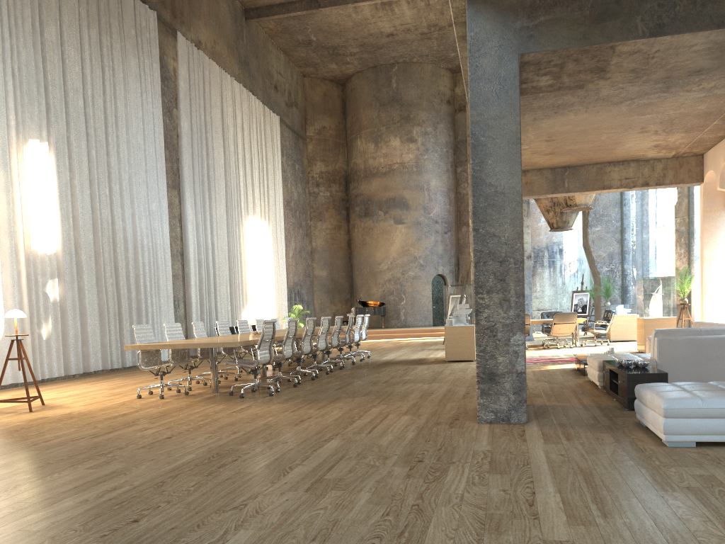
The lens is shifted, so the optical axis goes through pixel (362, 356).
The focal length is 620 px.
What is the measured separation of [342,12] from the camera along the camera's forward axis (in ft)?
71.4

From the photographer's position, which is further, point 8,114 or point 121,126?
point 121,126

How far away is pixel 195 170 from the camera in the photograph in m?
17.2

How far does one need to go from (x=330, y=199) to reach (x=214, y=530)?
26.4 metres

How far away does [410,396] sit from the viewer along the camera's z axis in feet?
25.5

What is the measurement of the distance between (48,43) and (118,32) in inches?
103

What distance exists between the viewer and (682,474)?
3799 mm

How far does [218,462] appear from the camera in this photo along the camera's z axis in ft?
15.1

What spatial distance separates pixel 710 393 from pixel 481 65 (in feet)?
11.0

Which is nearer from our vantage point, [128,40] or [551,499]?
[551,499]

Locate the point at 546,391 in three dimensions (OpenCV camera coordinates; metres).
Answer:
(2.28, 0.44, 7.73)

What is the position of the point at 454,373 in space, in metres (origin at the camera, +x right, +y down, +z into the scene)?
(1.53, 0.29, 10.29)

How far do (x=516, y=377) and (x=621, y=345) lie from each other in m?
11.0

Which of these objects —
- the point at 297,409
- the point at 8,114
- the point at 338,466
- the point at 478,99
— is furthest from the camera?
the point at 8,114

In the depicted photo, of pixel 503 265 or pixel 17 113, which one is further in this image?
pixel 17 113

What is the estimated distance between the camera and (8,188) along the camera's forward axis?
10.7 meters

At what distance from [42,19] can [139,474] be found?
36.2 feet

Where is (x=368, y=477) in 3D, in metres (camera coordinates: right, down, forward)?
(0.04, 0.78, 4.04)

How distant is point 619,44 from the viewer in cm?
532

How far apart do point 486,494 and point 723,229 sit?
36.5ft

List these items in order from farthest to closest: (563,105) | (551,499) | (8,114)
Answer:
(8,114) → (563,105) → (551,499)

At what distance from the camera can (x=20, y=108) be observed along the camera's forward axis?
11.0 meters

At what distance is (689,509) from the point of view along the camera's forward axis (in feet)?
10.4
